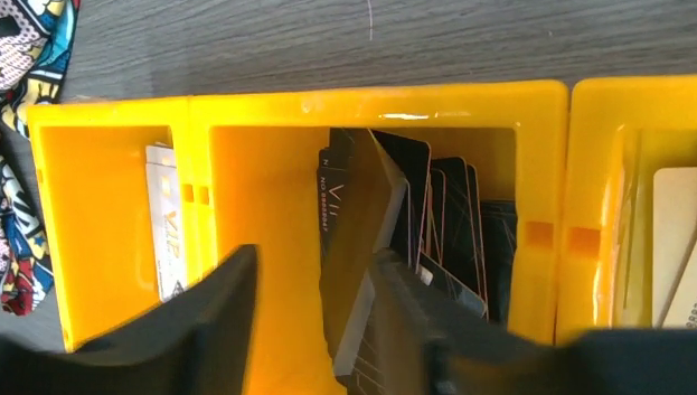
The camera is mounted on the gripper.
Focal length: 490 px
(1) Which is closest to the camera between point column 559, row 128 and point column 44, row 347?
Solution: Point column 559, row 128.
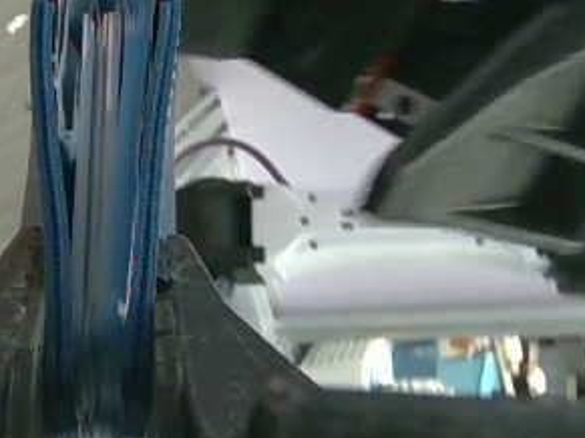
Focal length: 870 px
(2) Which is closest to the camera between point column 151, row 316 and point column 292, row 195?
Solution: Point column 151, row 316.
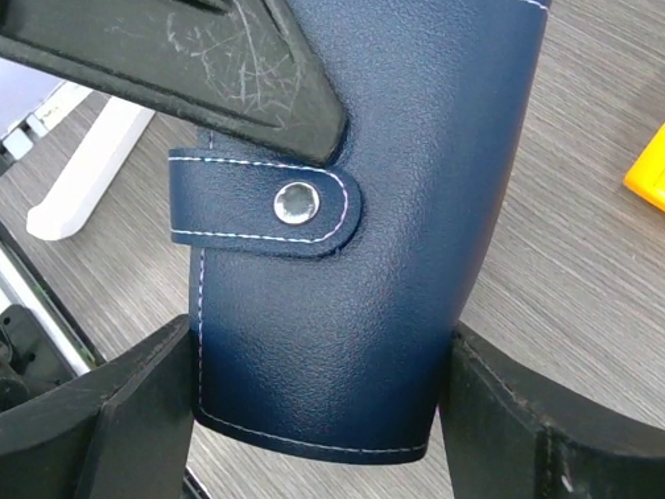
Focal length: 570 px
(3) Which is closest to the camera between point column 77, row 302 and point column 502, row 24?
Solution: Point column 502, row 24.
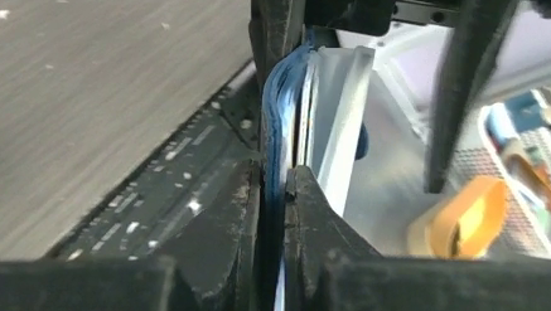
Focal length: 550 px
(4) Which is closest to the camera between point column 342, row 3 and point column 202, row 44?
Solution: Point column 342, row 3.
